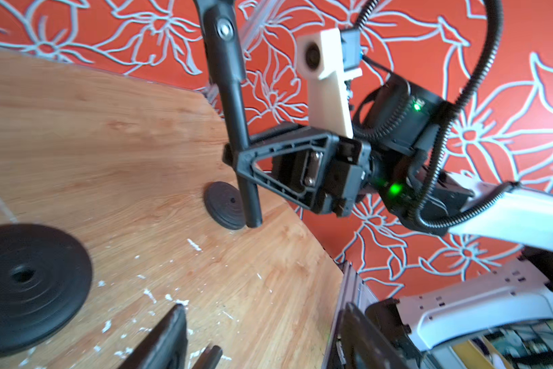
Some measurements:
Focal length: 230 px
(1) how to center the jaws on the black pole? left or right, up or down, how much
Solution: left 22 millimetres, up 61 millimetres
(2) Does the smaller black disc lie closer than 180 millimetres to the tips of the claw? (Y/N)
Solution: N
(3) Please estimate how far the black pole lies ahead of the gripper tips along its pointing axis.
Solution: 117 millimetres
